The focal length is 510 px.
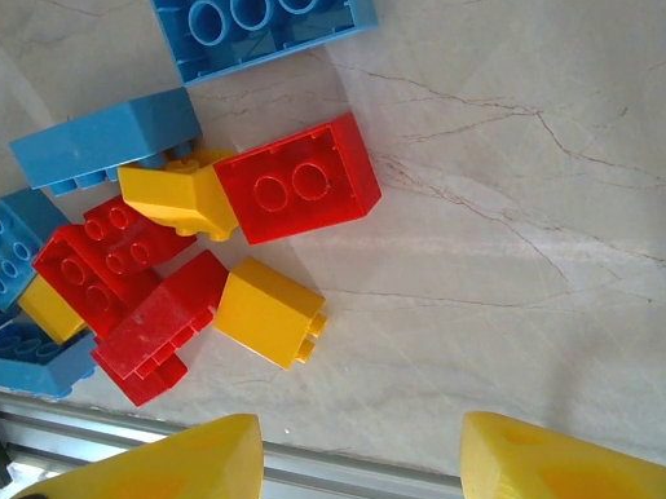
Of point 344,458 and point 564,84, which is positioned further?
point 344,458

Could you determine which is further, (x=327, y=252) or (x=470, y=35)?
(x=327, y=252)

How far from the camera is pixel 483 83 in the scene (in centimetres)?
15.5

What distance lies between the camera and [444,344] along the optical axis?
20.0 centimetres

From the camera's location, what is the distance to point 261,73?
17.9 centimetres

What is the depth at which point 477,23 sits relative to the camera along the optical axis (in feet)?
0.487

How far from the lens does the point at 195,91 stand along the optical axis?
19.2 centimetres

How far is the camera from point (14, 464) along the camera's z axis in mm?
376

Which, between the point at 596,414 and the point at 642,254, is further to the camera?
the point at 596,414

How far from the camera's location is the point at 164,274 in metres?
0.235

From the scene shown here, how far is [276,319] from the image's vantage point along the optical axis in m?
0.205

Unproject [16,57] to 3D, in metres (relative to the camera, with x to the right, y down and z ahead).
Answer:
(-0.133, -0.081, 0.217)

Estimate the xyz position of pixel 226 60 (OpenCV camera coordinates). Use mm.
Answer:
(-35, -62, 167)

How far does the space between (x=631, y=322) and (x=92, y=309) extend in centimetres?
22.1

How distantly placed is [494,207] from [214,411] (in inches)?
7.22

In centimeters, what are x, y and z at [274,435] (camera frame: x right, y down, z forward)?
(-3.0, 9.5, 26.0)

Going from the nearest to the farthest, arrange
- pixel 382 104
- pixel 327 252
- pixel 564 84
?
pixel 564 84 < pixel 382 104 < pixel 327 252

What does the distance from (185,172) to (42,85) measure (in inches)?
3.68

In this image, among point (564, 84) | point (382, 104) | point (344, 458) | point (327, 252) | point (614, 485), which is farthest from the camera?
point (344, 458)

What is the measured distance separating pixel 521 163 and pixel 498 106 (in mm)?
20

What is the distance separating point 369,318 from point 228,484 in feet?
0.456

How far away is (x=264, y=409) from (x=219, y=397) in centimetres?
2.6

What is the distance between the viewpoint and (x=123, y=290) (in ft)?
0.725
